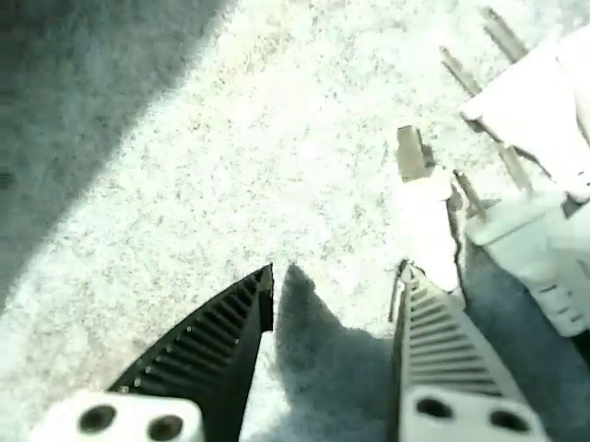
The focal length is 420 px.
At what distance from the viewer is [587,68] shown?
89 millimetres

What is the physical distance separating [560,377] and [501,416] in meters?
0.05

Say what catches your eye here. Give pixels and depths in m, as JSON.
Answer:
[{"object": "small plug", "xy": [426, 212], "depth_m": 0.108}, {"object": "plugs", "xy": [539, 250], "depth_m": 0.097}]

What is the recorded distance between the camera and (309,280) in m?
0.12

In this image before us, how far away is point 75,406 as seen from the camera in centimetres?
7.3

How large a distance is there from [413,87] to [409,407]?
0.07 metres

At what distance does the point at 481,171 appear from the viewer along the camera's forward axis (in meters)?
0.10

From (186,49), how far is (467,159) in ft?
0.27

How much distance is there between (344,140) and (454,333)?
0.06 meters

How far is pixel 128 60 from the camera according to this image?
12.0 cm

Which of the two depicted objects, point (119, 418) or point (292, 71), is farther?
point (292, 71)

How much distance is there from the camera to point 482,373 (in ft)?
0.27

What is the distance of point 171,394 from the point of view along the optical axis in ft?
0.27

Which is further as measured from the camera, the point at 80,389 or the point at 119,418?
the point at 80,389

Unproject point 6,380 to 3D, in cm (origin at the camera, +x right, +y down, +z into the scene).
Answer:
(-10.6, 5.9, 15.3)

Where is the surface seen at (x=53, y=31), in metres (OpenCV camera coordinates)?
(-0.072, -0.056, 0.124)

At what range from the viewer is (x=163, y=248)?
12.8 centimetres

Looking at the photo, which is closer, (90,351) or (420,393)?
(420,393)
